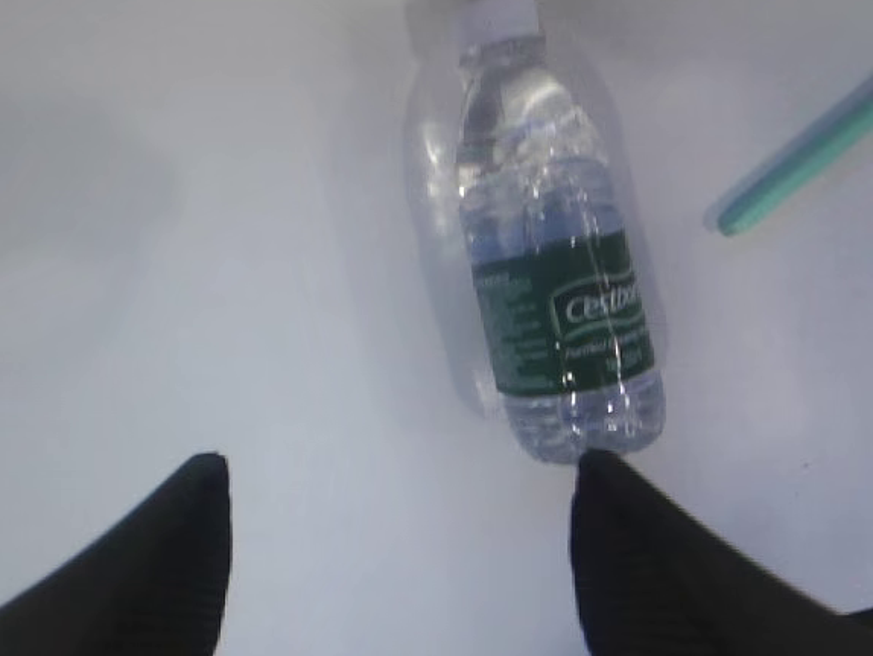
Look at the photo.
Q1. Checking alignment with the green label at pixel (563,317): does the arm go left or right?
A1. right

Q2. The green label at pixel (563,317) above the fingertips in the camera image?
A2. yes

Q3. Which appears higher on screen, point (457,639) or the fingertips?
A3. the fingertips

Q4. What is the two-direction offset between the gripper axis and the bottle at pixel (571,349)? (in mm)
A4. right: 62mm, down: 35mm

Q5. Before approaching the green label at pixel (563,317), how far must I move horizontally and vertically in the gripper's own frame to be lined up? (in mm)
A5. right: 59mm, down: 24mm

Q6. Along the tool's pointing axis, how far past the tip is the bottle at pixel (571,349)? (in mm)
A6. 140mm

